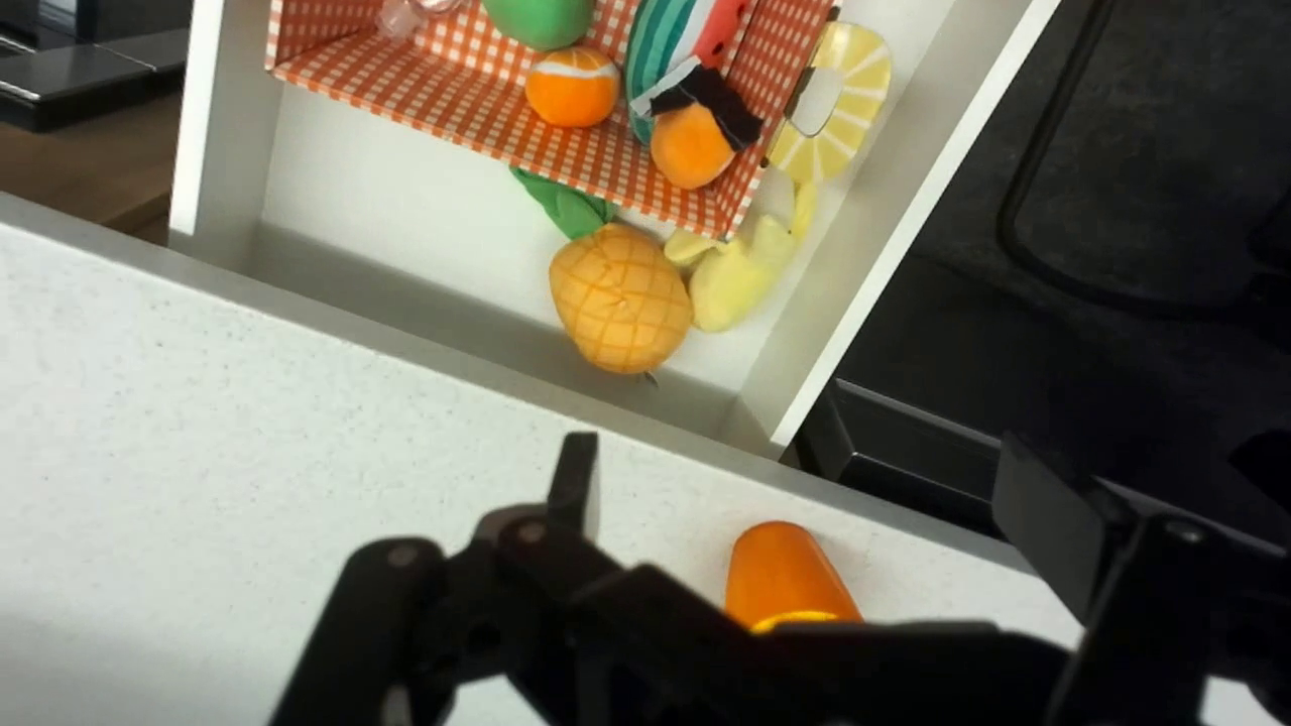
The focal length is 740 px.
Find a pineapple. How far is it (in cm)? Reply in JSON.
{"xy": [621, 298], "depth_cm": 45.5}
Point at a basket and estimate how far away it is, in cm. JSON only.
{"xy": [474, 116], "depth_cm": 40.7}
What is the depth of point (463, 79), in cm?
43.9
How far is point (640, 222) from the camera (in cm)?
50.4
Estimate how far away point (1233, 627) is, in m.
0.11
